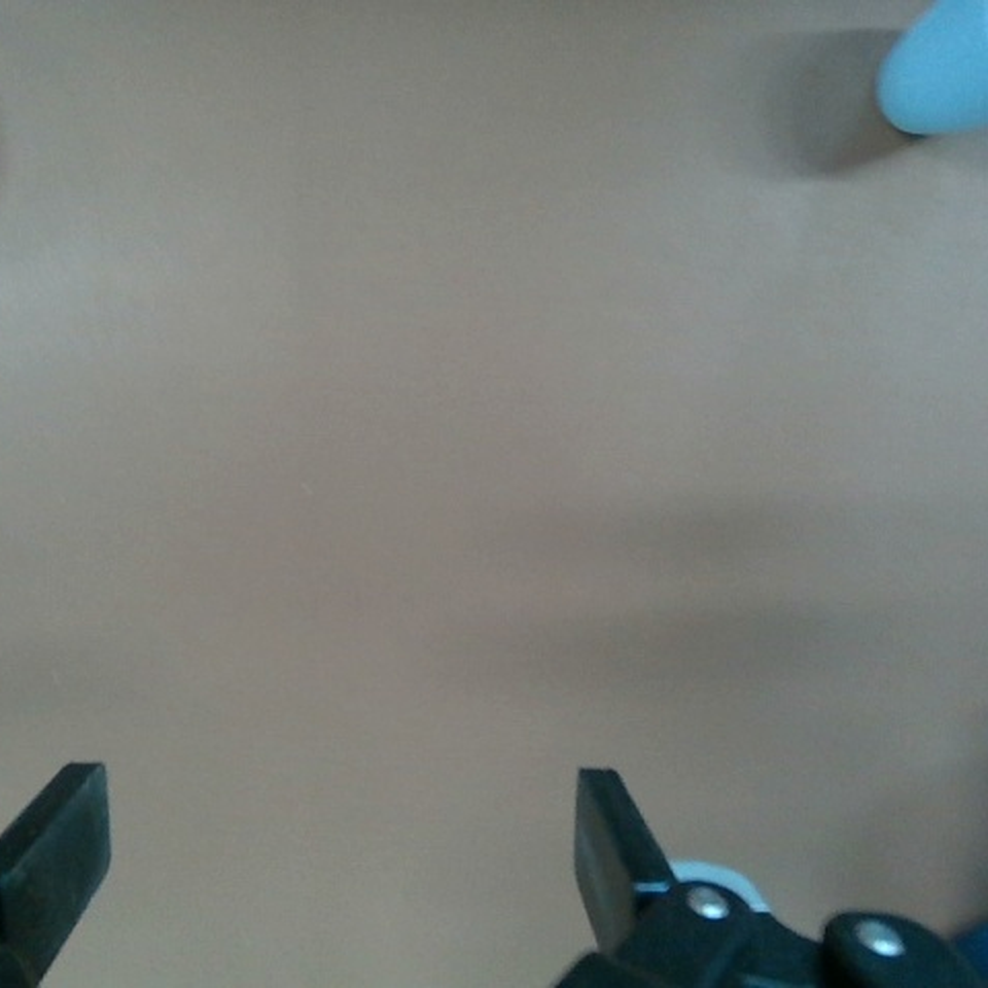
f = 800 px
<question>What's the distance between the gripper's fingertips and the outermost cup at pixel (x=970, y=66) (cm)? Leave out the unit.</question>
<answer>44.3</answer>
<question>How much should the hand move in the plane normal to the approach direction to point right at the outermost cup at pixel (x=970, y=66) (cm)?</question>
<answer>right: 28.5, then up: 23.9</answer>
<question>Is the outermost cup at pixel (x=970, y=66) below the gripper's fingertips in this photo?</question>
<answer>no</answer>
